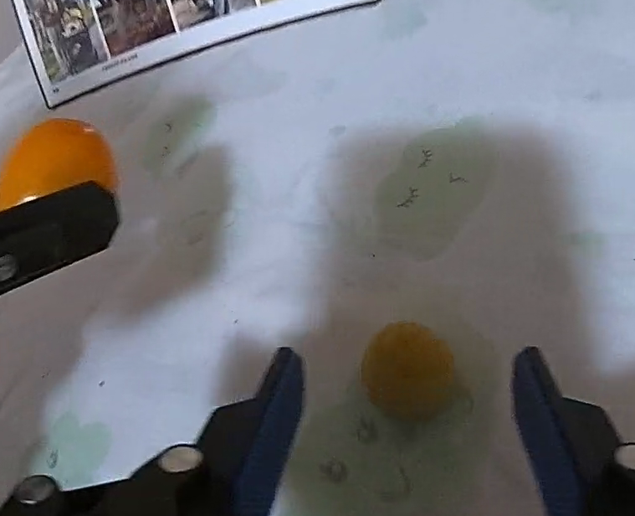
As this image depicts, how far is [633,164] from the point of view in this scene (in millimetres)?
164

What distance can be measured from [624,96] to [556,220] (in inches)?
3.18

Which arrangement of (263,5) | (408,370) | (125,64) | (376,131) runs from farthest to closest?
(125,64) → (263,5) → (376,131) → (408,370)

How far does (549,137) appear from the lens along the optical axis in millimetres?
187

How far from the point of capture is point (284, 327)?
0.572ft

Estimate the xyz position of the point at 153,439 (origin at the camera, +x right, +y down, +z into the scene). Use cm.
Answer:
(-5.8, 6.1, 16.2)

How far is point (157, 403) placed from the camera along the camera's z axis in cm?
17.1

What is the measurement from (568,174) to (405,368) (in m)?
0.10

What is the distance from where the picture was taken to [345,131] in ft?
0.76

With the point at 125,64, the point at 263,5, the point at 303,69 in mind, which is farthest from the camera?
the point at 125,64

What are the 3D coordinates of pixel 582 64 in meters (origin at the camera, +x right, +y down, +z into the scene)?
(0.124, -0.093, 0.208)

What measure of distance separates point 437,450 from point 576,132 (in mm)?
136

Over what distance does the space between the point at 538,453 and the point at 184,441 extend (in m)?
0.11

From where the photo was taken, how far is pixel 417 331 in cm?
13.5

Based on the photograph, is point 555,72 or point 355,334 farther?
point 555,72

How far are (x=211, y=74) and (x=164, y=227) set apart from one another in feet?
0.45

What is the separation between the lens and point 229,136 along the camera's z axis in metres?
0.26

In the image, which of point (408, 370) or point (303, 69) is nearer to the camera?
point (408, 370)

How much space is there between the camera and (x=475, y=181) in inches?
7.31

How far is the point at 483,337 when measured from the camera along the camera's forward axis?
14.7cm

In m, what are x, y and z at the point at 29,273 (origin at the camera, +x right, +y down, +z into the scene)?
(-0.069, 0.004, 0.109)

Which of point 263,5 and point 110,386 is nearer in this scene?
point 110,386

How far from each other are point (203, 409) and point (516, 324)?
0.10 metres
